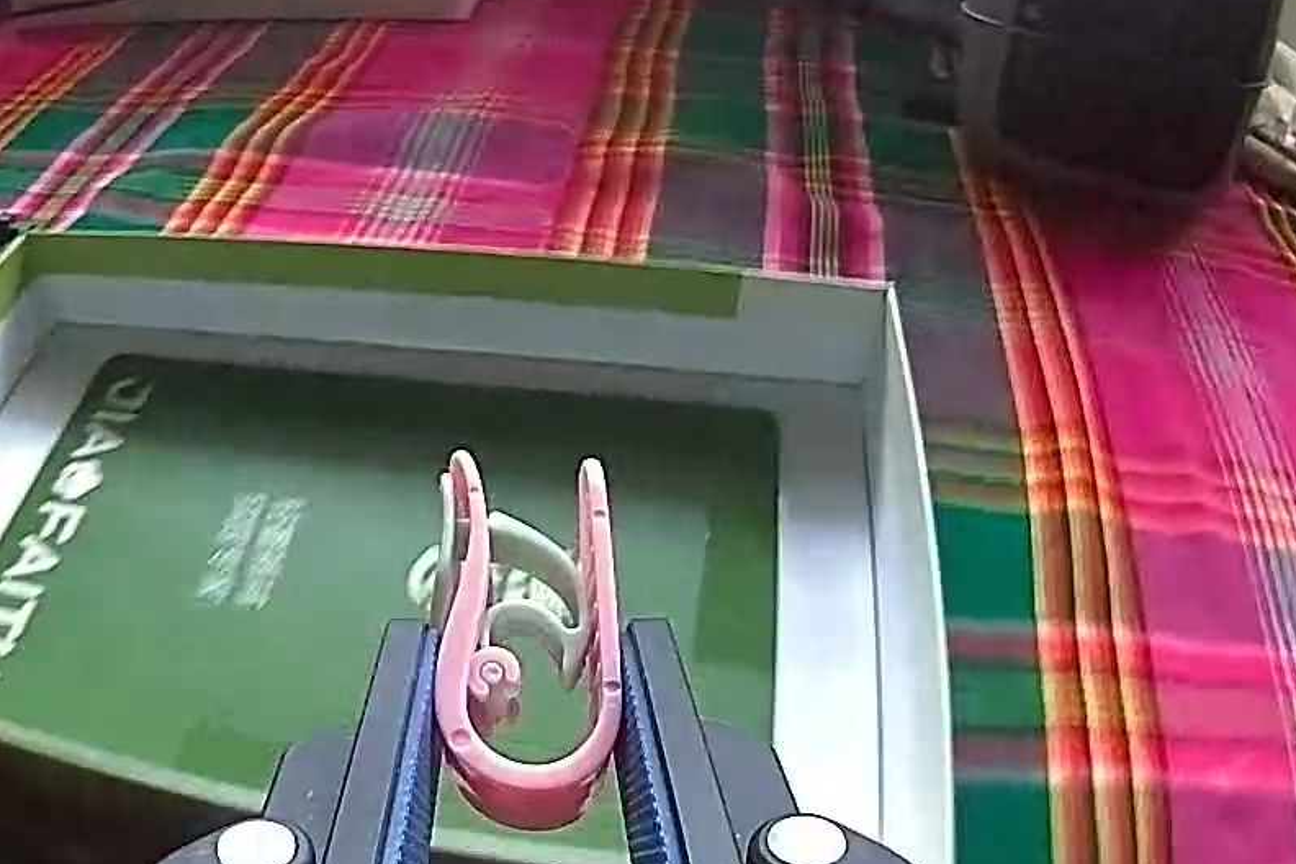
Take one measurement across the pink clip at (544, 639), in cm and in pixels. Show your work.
Physical size ≈ 2.1 cm
Endpoints: (439, 639), (619, 639)
Size in the image = 619 - 439 = 180 px
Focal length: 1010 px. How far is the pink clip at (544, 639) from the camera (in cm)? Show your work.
Distance from the camera = focal length × physical size / size in the image = 1010 × 2.1 / 180 = 11.8 cm
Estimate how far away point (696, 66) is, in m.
0.401
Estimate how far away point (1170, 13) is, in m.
0.270
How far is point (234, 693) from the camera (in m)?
0.201
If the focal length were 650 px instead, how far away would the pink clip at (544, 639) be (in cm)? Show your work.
Distance from the camera = focal length × physical size / size in the image = 650 × 2.1 / 180 = 7.6 cm
